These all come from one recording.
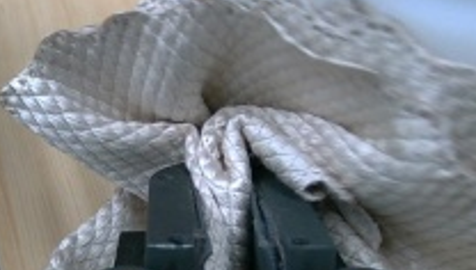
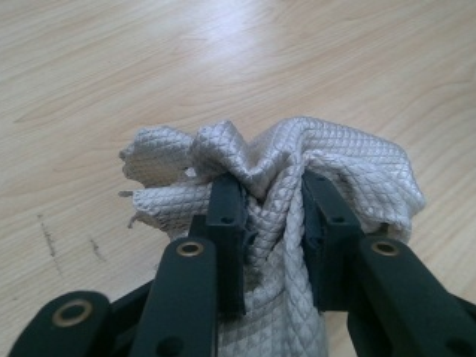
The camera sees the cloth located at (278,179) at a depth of nine centimetres.
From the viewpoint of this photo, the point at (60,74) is twenty-four centimetres away.
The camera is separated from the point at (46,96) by twenty-three centimetres.
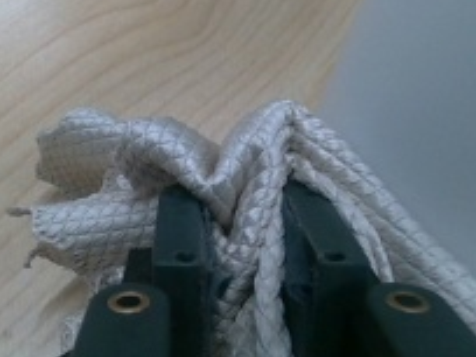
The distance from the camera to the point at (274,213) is nine centimetres.
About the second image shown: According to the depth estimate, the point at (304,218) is nine centimetres from the camera.
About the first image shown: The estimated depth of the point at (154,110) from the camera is ten centimetres.
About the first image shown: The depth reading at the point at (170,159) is ten centimetres.
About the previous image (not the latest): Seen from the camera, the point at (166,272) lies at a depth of six centimetres.
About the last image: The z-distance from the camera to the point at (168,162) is nine centimetres.
